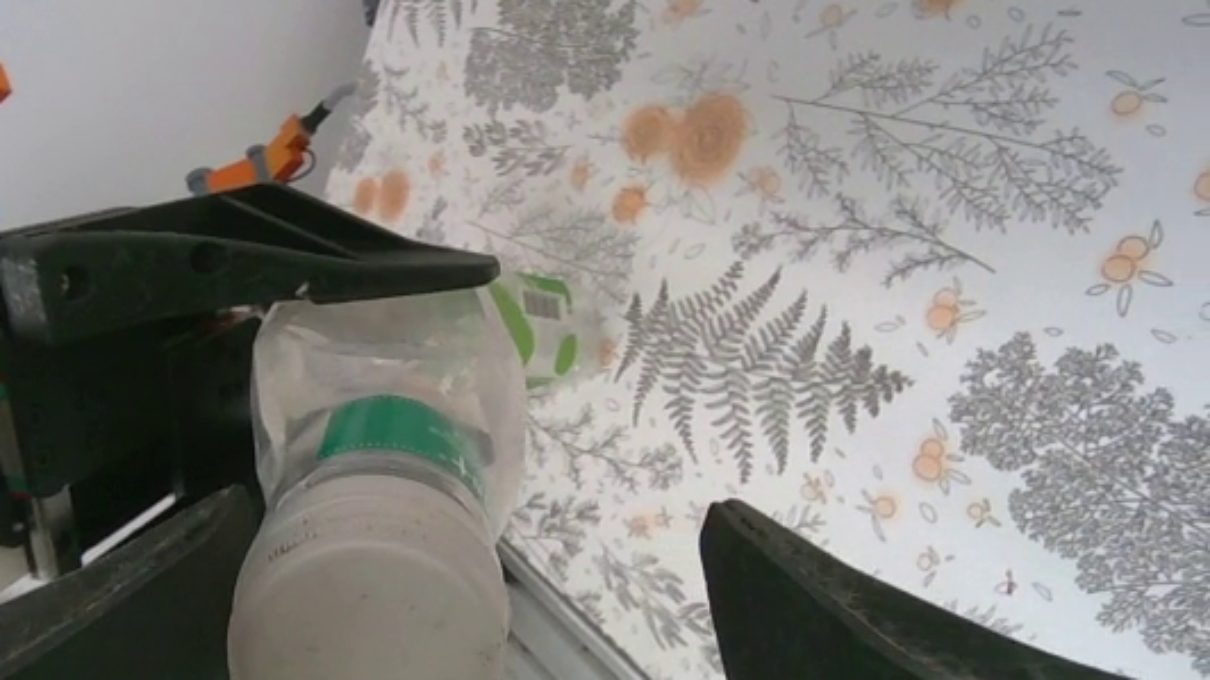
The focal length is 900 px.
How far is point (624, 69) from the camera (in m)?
0.50
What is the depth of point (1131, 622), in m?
0.30
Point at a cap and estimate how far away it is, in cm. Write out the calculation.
Pixel: (369, 628)
Edges: (233, 623), (508, 623)
Apparent span = 508 − 233 = 275 px
Physical span ≈ 3.7 cm
Distance = focal length × physical span / apparent span = 900 × 3.7 / 275 = 12.1 cm
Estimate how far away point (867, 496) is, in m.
0.37
